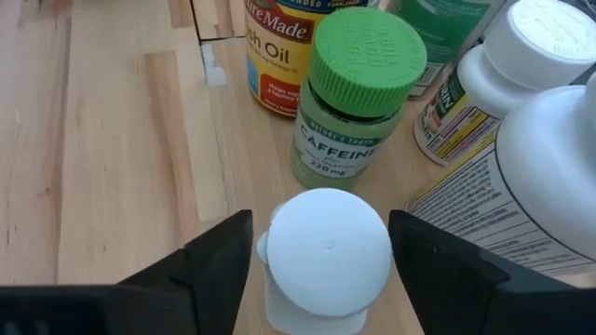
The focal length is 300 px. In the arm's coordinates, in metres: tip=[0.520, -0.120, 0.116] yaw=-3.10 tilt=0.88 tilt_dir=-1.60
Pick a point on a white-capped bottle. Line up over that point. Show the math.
White-capped bottle: pixel (324, 261)
Going straight down, the gripper lands at: (325, 220)
Offset right in the image ≈ -0.004 m
Offset up in the image ≈ -0.018 m
Image right, in the arm's axes = (cos(yaw), sin(yaw)) = (cos(-3.10), sin(-3.10)) = (-0.999, -0.042)
Image up, in the arm's axes = (-sin(yaw), cos(yaw)) = (0.042, -0.999)
Move = offset right × image right + offset up × image up = -0.004 × (-0.999, -0.042) + (-0.018) × (0.042, -0.999) = (0.003, 0.018) m
Goal = tip + move = (0.520, -0.120) + (0.003, 0.018) = (0.523, -0.102) m
Length of the move = √(0.003² + 0.018²) = 0.018 m
Already lined up (within 0.02 m)? 0.018 < 0.02, so yes
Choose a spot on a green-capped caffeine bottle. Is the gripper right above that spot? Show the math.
Green-capped caffeine bottle: pixel (358, 93)
Going straight down, the gripper lands at: (325, 220)
Offset right in the image ≈ 0.012 m
Offset up in the image ≈ 0.043 m
Image right, in the arm's axes = (cos(yaw), sin(yaw)) = (cos(-3.10), sin(-3.10)) = (-0.999, -0.042)
Image up, in the arm's axes = (-sin(yaw), cos(yaw)) = (0.042, -0.999)
Move = offset right × image right + offset up × image up = 0.012 × (-0.999, -0.042) + 0.043 × (0.042, -0.999) = (-0.010, -0.043) m
Goal = tip + move = (0.520, -0.120) + (-0.010, -0.043) = (0.510, -0.163) m
Length of the move = √((-0.010)² + (-0.043)²) = 0.044 m
Lined up (within 0.02 m)? 0.044 ≥ 0.02, so no
